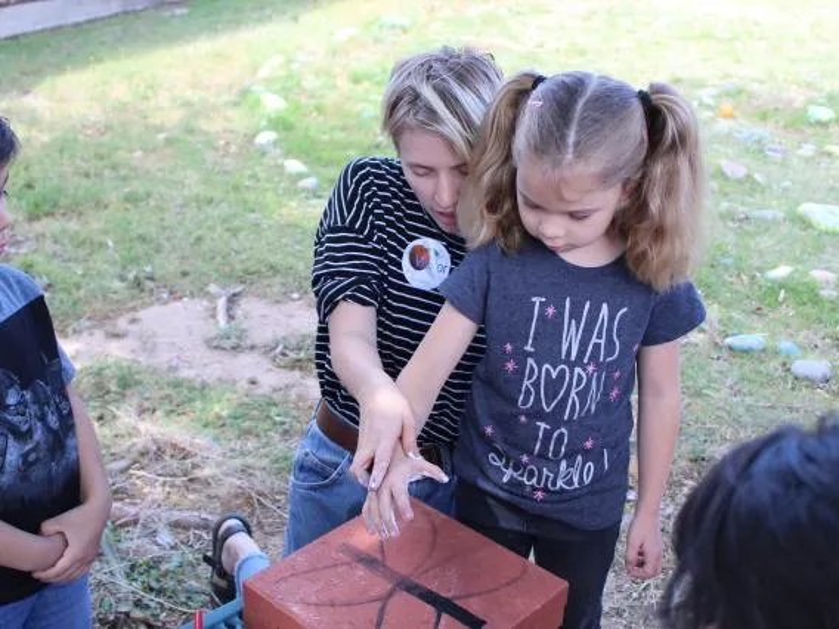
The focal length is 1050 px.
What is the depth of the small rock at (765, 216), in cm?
523.8
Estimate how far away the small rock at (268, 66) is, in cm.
743.6
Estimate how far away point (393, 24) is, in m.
8.648
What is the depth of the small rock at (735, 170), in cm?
577.0
